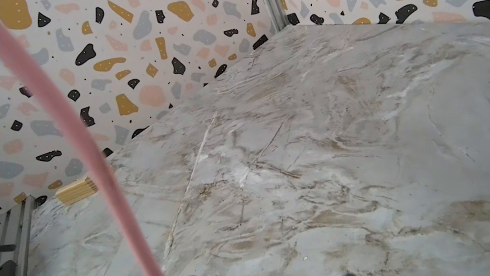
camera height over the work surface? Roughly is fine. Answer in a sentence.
The lens's height over the work surface is 242 millimetres.
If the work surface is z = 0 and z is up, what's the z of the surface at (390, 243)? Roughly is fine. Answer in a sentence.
Measured up from the work surface, the surface at (390, 243) is at 0 millimetres.
